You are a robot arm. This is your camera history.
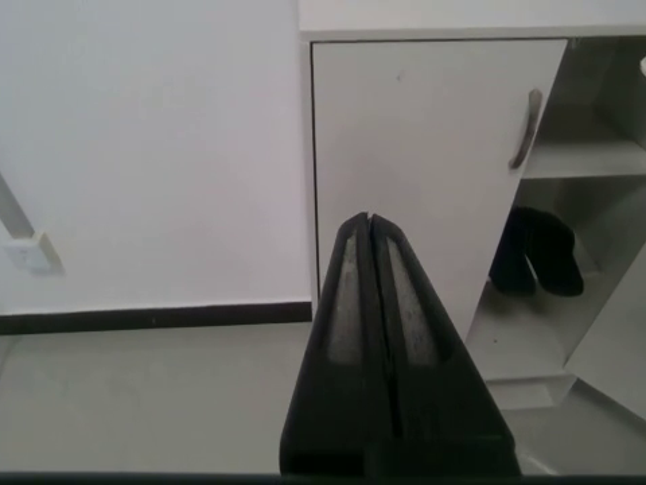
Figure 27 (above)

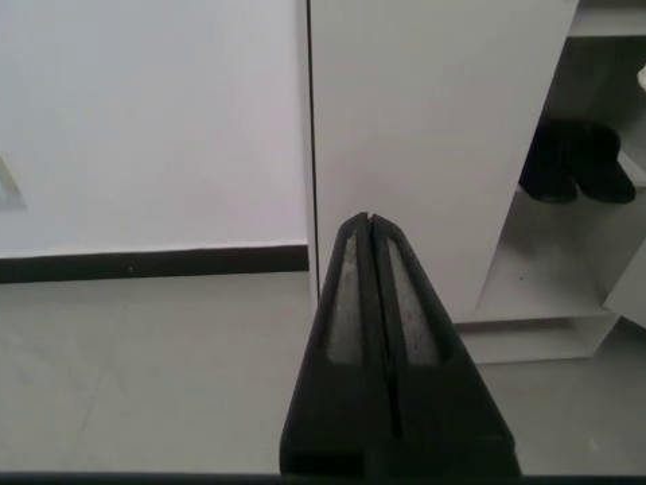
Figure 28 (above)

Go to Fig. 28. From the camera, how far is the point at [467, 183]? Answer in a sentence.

The estimated depth of the point at [467, 183] from the camera is 0.523 m.

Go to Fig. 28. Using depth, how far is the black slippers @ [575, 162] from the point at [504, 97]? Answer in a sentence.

The point at [504, 97] lies at a distance from the black slippers @ [575, 162] of about 0.255 m.

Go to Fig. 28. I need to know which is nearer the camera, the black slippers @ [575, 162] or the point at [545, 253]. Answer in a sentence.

Between the black slippers @ [575, 162] and the point at [545, 253], the one that comes first in depth is the black slippers @ [575, 162].

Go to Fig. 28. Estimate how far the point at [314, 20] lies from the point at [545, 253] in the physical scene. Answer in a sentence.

A string stretched from the point at [545, 253] to the point at [314, 20] would measure 0.629 m.

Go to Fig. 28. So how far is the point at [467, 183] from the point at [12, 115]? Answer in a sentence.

The distance of the point at [467, 183] from the point at [12, 115] is about 0.721 m.

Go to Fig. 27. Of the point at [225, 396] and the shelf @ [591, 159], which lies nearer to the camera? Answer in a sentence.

The nearer to the camera, of the point at [225, 396] and the shelf @ [591, 159], is the shelf @ [591, 159].

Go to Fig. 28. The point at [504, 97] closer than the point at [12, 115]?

Yes

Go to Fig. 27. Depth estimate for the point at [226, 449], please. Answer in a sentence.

The image puts the point at [226, 449] at a depth of 0.884 m.

